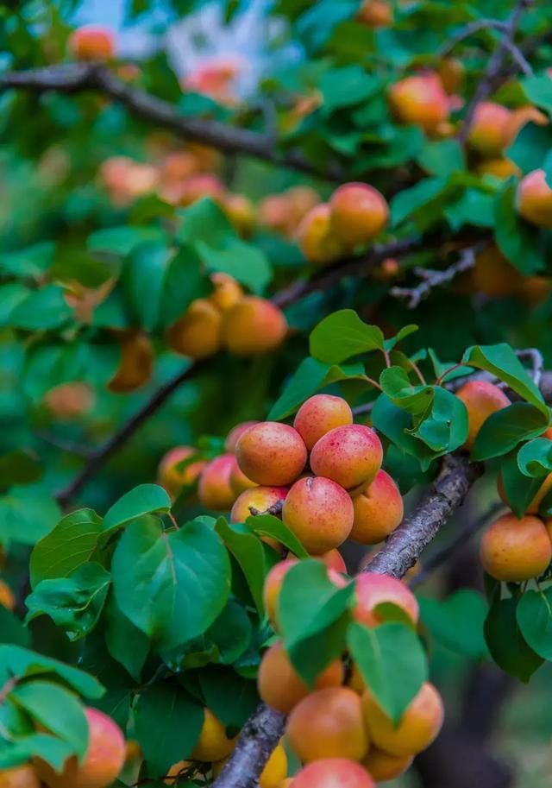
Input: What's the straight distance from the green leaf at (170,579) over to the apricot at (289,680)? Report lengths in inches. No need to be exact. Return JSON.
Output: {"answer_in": 4}
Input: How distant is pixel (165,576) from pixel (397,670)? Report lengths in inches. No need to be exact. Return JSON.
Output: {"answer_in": 6}
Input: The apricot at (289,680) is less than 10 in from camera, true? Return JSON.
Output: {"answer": false}
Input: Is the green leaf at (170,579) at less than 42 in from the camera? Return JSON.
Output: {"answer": true}
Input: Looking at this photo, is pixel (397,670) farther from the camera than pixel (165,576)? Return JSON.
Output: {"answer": false}
